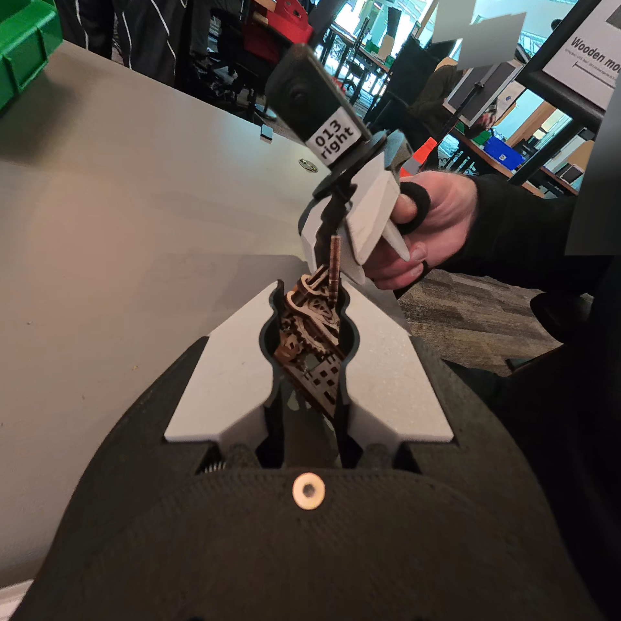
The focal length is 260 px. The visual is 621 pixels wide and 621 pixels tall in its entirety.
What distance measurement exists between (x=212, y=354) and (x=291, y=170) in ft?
1.24

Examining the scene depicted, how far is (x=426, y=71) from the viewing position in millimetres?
2046

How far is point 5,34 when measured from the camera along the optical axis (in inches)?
7.46

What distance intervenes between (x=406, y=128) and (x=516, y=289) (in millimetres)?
1934

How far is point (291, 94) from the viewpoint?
0.19 meters

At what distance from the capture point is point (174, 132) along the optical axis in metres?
0.31

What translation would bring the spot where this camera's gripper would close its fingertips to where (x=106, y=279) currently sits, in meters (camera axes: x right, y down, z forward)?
(-0.133, -0.005, 0.017)

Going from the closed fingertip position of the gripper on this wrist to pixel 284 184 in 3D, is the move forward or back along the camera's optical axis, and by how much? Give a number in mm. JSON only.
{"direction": "forward", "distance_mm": 202}

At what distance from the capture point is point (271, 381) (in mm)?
76

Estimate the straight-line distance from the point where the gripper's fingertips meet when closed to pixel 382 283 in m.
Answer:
0.11

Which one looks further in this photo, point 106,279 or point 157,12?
point 157,12

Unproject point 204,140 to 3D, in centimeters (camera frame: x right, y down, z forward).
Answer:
(-13.4, -21.6, 33.0)

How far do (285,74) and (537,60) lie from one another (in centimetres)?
50.3

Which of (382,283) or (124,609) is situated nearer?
(124,609)

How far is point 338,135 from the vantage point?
0.22m

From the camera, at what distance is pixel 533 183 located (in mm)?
3161

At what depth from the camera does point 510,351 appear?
72.85 inches

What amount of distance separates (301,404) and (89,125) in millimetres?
327

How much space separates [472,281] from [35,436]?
2744mm

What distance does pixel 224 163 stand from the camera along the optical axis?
31.8 cm

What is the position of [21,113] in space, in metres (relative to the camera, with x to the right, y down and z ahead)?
(-0.245, -0.167, 0.221)

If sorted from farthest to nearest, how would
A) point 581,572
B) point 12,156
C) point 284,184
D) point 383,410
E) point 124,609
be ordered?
1. point 284,184
2. point 12,156
3. point 581,572
4. point 383,410
5. point 124,609

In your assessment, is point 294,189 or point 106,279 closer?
point 106,279

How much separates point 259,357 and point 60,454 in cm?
10.8

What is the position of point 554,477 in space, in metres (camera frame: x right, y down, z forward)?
(0.178, 0.122, 0.191)

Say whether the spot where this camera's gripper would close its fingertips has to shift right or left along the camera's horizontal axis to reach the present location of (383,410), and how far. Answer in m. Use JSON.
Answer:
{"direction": "right", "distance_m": 0.019}

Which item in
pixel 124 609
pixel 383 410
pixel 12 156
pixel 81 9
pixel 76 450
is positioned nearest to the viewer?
pixel 124 609
